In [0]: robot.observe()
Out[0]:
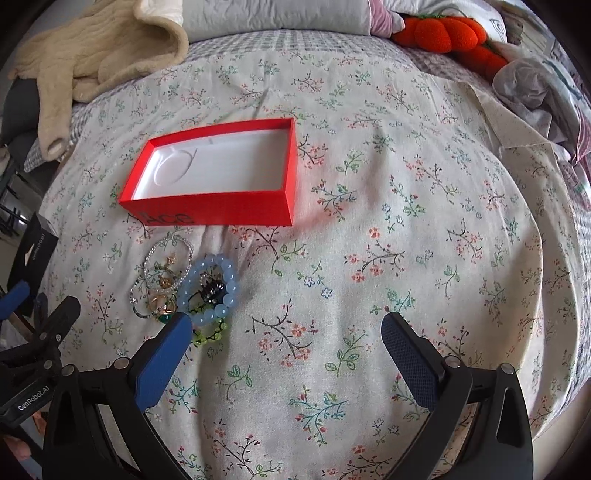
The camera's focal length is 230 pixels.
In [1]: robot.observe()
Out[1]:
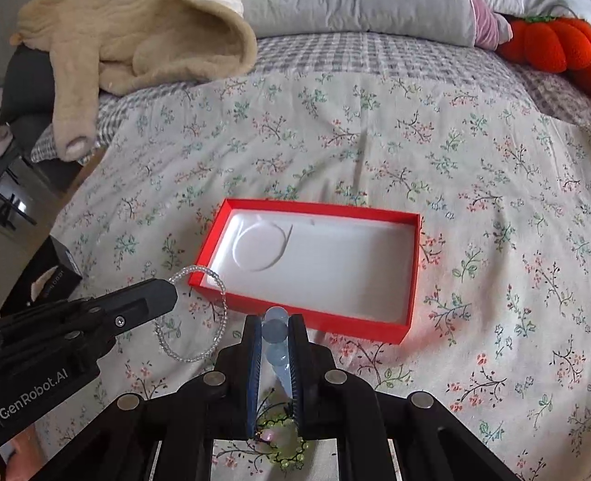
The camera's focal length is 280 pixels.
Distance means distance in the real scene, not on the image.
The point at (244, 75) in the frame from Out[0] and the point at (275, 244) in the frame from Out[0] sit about 0.36 m from each other.
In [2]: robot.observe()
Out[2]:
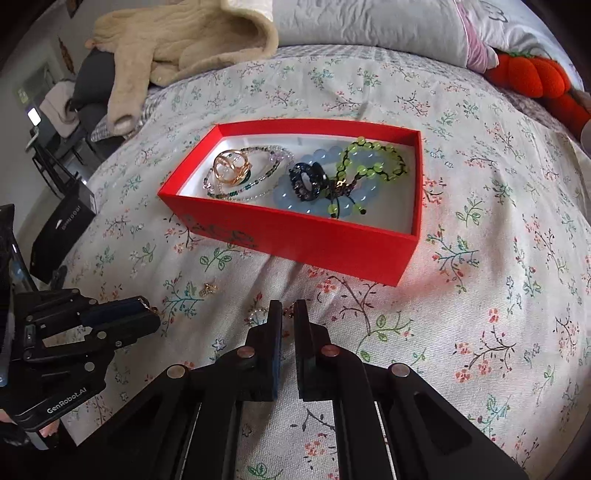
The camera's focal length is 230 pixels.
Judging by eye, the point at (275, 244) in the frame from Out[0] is 0.20 m from the camera.
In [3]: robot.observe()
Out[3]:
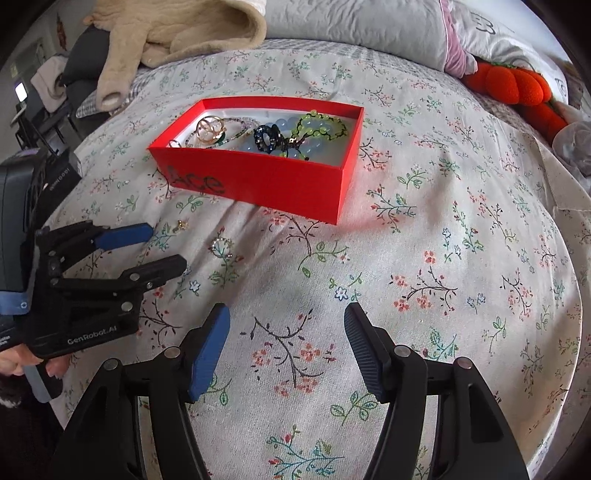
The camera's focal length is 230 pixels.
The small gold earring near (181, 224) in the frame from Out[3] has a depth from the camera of 0.19 m.
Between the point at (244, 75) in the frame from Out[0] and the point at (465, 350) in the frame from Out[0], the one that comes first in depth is the point at (465, 350) in the frame from Out[0].
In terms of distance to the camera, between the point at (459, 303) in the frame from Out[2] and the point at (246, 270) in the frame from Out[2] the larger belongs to the point at (246, 270) in the frame from Out[2].
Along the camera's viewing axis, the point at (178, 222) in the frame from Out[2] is 0.21 m out.
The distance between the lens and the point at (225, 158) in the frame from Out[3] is 0.15 m.
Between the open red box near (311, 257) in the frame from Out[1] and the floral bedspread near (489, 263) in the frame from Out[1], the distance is 0.18 m.
